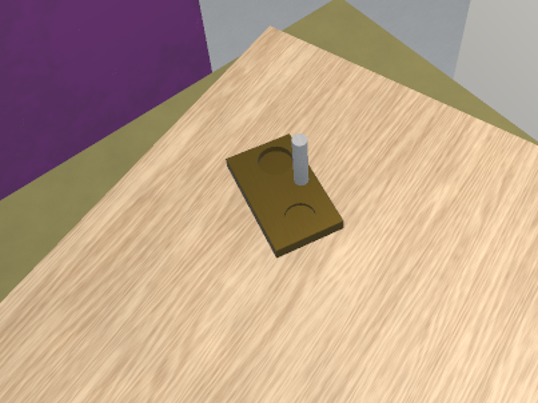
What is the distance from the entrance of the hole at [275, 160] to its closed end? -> approx. 0.7cm
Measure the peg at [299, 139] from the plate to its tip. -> approx. 5.8cm
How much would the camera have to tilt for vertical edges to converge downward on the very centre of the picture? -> approx. 33°
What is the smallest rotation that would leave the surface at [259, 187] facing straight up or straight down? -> approx. 0°
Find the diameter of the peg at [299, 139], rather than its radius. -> approx. 1.3cm
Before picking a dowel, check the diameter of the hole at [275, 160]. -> approx. 3.2cm
